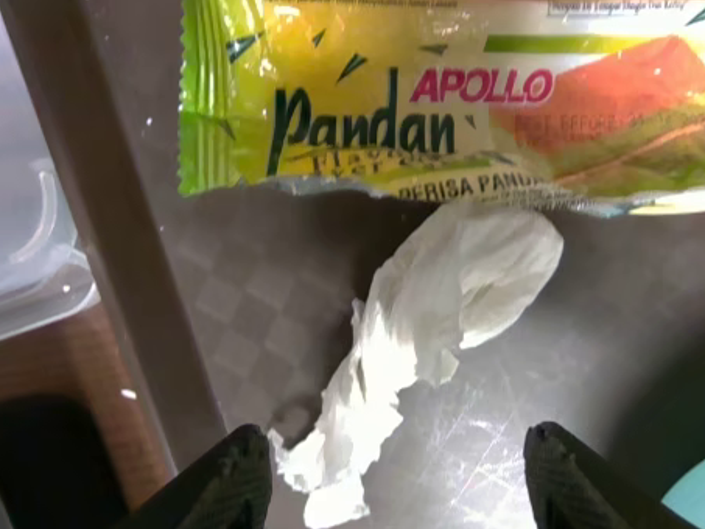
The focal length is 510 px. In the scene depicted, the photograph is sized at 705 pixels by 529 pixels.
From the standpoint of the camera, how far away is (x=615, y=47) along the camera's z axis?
10.8 centimetres

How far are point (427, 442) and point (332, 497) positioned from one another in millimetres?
34

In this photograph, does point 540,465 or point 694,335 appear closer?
point 540,465

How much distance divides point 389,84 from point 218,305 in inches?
3.44

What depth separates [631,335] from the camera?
0.135m

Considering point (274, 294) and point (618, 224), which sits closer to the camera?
point (618, 224)

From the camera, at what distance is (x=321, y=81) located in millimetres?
108

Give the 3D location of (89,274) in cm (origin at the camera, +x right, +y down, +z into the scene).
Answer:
(-8.2, 0.3, 16.4)

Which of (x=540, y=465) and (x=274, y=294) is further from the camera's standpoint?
(x=274, y=294)

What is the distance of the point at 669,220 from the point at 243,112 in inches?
4.39

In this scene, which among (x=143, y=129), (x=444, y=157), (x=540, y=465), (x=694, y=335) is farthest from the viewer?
(x=143, y=129)

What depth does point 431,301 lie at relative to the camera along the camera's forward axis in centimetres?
12.2

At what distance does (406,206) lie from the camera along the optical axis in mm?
143

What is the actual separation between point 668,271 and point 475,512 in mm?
91

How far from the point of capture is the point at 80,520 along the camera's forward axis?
167 mm

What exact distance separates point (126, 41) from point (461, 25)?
0.103 meters

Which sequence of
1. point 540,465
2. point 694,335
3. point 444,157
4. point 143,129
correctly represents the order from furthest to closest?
point 143,129 → point 694,335 → point 444,157 → point 540,465

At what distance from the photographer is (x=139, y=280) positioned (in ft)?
0.536

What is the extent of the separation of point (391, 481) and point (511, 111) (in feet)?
0.373

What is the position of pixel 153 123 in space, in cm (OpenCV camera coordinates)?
(-5.9, -4.2, 15.6)

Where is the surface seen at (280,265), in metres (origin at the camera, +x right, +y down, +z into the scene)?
(-0.021, 0.000, 0.153)

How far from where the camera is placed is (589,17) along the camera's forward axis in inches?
4.17

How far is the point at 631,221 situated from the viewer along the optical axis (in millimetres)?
131
